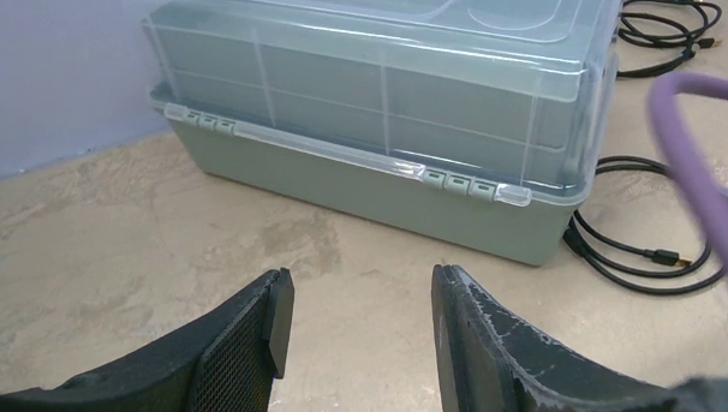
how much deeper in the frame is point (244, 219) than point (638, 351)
Around 0.145 m deeper.
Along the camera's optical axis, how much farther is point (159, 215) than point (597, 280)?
Approximately 0.116 m.
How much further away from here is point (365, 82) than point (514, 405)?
Around 0.328 m deeper.
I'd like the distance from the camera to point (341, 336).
Maybe 0.445 m.
